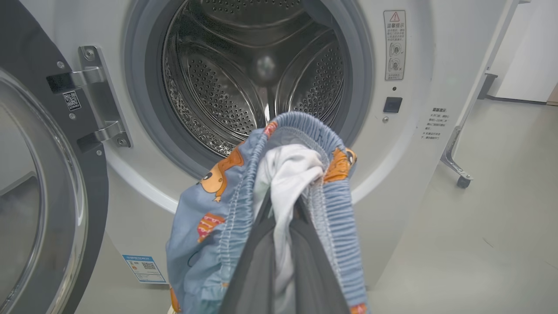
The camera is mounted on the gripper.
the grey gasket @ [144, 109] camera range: 0.295 m.
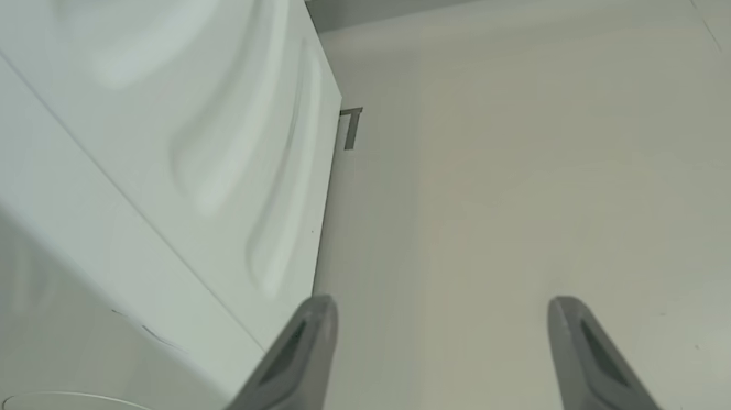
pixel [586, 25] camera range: 0.752 m.
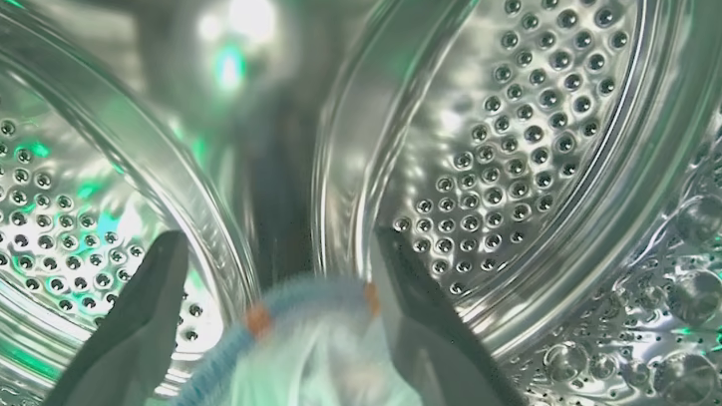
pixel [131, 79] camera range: 0.242 m.
